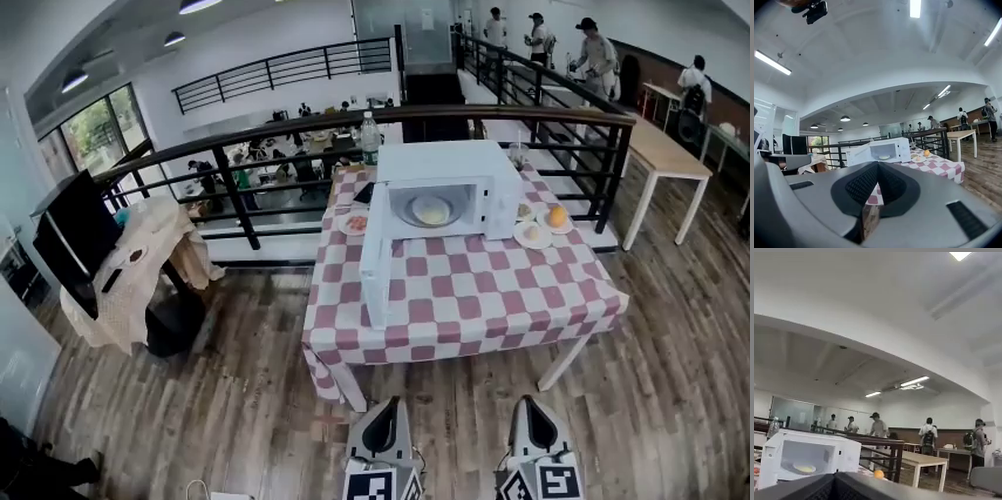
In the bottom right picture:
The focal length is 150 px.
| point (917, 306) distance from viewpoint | 266.5 centimeters. |
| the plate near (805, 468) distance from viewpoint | 58.2 centimeters. |
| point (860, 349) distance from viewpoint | 198.9 centimeters. |
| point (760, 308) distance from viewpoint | 125.3 centimeters. |
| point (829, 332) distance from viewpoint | 166.3 centimeters. |
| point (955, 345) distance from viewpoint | 320.0 centimeters. |
